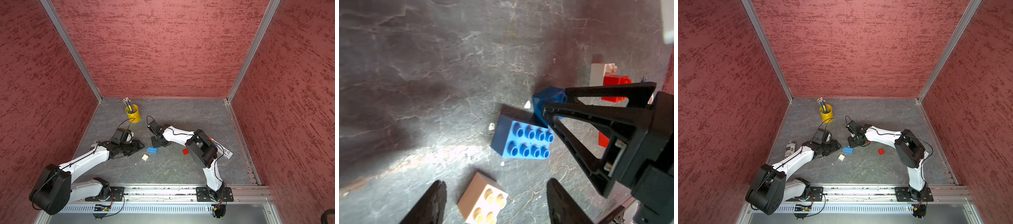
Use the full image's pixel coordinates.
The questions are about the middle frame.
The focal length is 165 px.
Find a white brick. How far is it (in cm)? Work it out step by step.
Location: (484, 200)
Endpoints: (464, 191), (499, 212)
Size in pixels = √((499 − 464)² + (212 − 191)²) = 41 px
Actual size ≈ 3.6 cm
Depth = focal length × actual size ÷ size in pixels = 165 × 3.6 ÷ 41 = 14.5 cm
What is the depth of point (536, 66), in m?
0.175
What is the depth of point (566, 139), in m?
0.150
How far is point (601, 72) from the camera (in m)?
0.232
